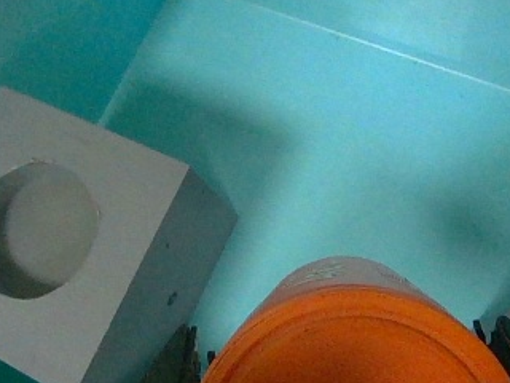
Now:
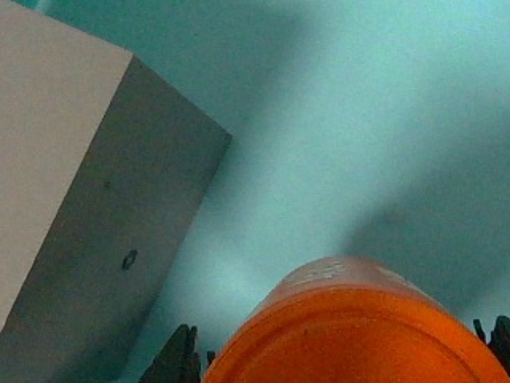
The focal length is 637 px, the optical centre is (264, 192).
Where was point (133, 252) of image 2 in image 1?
[174, 294]
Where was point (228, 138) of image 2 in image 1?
[237, 217]
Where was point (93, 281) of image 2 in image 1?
[152, 310]
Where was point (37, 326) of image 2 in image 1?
[122, 334]
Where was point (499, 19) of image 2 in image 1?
[422, 139]
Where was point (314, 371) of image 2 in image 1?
moved
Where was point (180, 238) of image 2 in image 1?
[203, 288]
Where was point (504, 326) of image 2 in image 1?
on the gripper
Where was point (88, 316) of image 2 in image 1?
[147, 335]
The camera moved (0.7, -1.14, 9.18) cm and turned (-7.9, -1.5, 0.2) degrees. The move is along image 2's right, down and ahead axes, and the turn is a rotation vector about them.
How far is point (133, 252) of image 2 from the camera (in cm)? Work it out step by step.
In image 1: (174, 294)
Lens distortion: small
Without the rotation = (174, 294) rotated by (7.9, 1.5, -0.2) degrees = (192, 205)
Shift in x = 192 - 133 = 59 px
Pixels from centre = 192 - 264 = -72 px
Depth = (focal length * move right - pixels from centre * move ahead) / shift = (637 * 0.7 - (-72) * 9.18) / 59 = (445.9 - (-660.96)) / 59 = 1106.86 / 59 = 18.8 cm
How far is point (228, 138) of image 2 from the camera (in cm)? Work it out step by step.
In image 1: (237, 217)
Lens distortion: small
Without the rotation = (237, 217) rotated by (7.9, 1.5, -0.2) degrees = (254, 129)
Shift in x = 254 - 228 = 26 px
Pixels from centre = 254 - 264 = -10 px
Depth = (focal length * move right - pixels from centre * move ahead) / shift = (637 * 0.7 - (-10) * 9.18) / 26 = (445.9 - (-91.8)) / 26 = 537.7 / 26 = 20.7 cm
